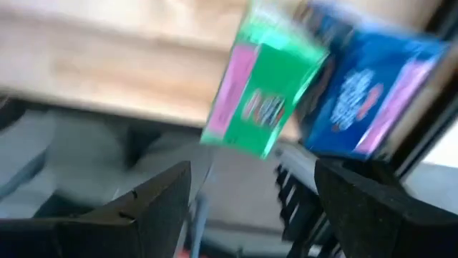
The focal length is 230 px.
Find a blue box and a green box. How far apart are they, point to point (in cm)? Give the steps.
Blue box: pixel (365, 93), depth: about 11.6 cm
Green box: pixel (261, 90), depth: about 11.9 cm
Offset in the image plane: about 5.2 cm
Depth offset = 11.9 - 11.6 = 0.3 cm
Distance = sqrt(offset in the image plane^2 + depth offset^2) = sqrt(5.2^2 + 0.3^2) = 5.2 cm
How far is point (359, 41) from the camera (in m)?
0.104
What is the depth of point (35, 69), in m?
0.253
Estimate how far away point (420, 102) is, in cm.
24.4
